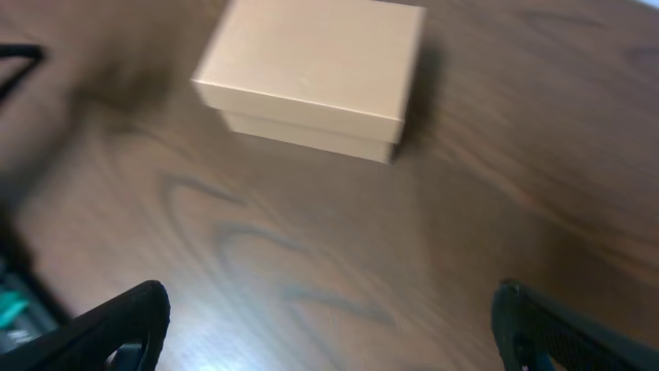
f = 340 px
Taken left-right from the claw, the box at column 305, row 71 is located two centimetres left.
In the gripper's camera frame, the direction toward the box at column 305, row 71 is up.
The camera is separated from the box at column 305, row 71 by thirty centimetres.
